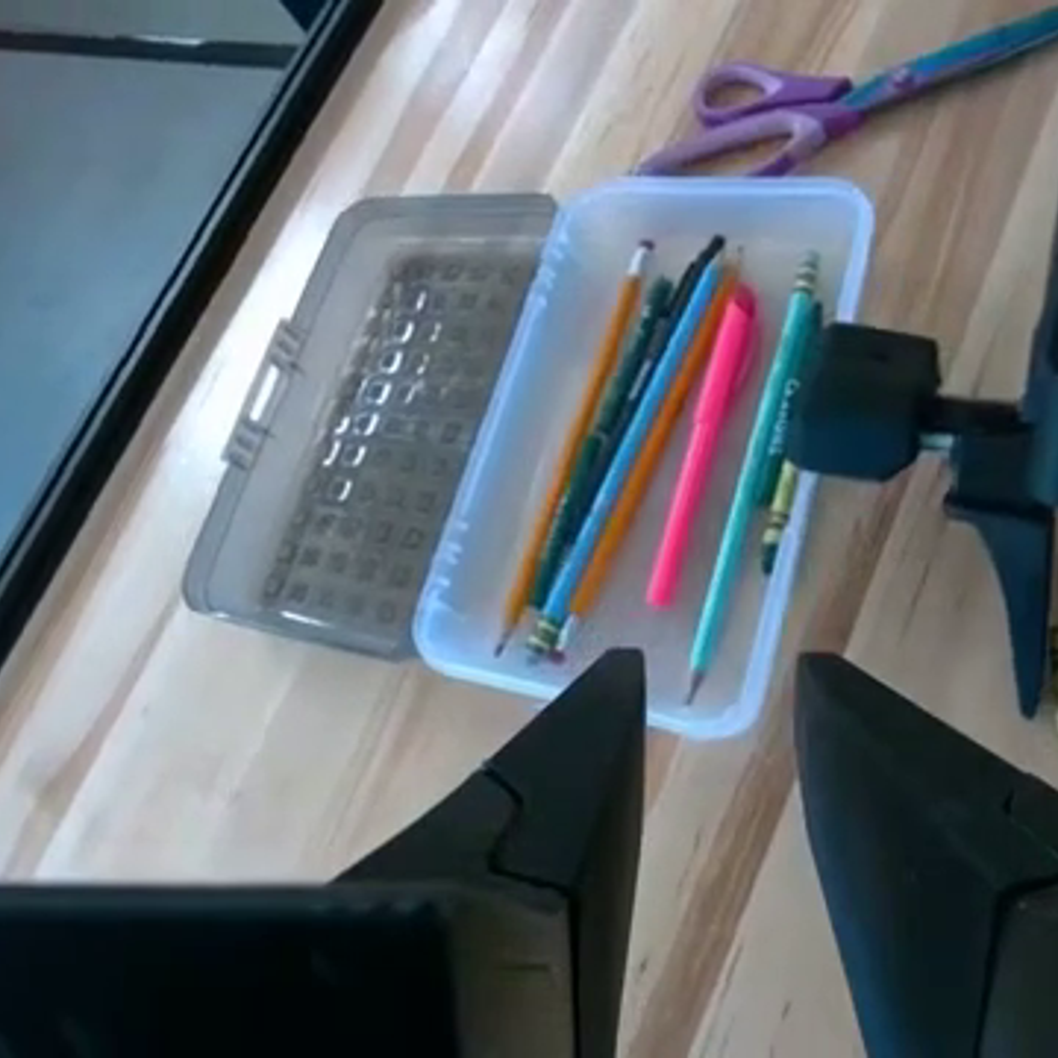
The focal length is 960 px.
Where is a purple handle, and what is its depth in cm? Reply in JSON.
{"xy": [789, 89], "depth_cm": 42.2}
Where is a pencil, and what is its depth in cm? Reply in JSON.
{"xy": [645, 251], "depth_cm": 41.8}
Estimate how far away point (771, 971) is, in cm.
30.2
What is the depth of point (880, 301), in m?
0.375
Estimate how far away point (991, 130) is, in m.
0.385
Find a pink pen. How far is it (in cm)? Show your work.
Pixel: (730, 368)
Opposite edges: (655, 606), (751, 294)
Apparent size = √((751 - 655)² + (606 - 294)²) = 326 px
Real size ≈ 13.6 cm
Distance = focal length × real size / apparent size = 960 × 13.6 / 326 = 40.0 cm
